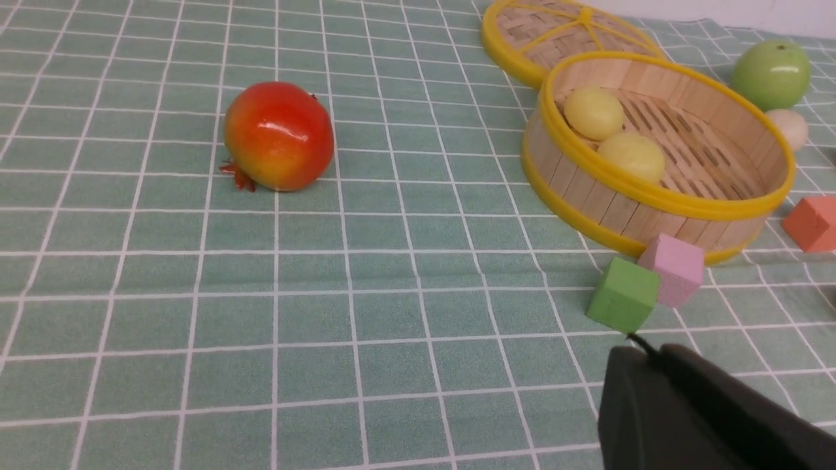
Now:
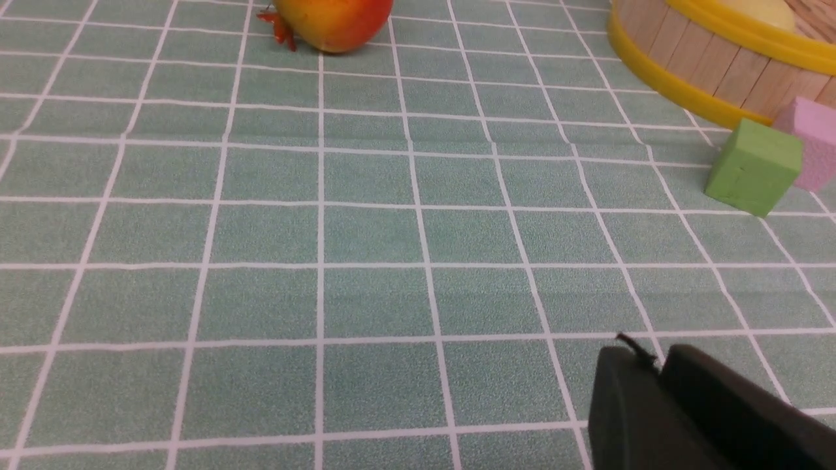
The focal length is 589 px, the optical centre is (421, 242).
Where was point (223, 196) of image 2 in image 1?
[195, 344]
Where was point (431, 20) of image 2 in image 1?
[371, 151]
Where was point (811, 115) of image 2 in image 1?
[669, 251]
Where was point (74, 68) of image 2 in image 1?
[65, 222]
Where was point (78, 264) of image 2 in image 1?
[82, 416]
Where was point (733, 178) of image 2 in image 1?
[605, 307]
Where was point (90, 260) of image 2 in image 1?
[91, 412]
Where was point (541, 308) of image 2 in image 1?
[448, 433]
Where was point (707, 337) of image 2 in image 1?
[574, 451]
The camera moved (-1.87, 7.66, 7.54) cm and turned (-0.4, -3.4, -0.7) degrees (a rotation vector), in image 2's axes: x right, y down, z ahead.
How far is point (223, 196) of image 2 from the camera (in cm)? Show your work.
In image 1: (195, 344)
Lens distortion: small
Without the rotation = (195, 344) rotated by (0.4, 3.4, 0.7) degrees = (233, 335)
Parallax in y = 335 - 196 = 139 px
Pixels from centre = 335 - 242 = 93 px
Depth = (focal length * move down - pixels from centre * move ahead) / parallax = (589 * 7.66 - 93 * 7.54) / 139 = (4511.74 - 701.22) / 139 = 3810.52 / 139 = 27.4 cm
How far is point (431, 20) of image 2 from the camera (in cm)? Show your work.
In image 1: (371, 151)
Lens distortion: small
Without the rotation = (371, 151) rotated by (0.4, 3.4, 0.7) degrees = (407, 147)
Parallax in y = 147 - 20 = 127 px
Pixels from centre = 147 - 242 = -95 px
Depth = (focal length * move down - pixels from centre * move ahead) / parallax = (589 * 7.66 - (-95) * 7.54) / 127 = (4511.74 - (-716.3)) / 127 = 5228.04 / 127 = 41.2 cm
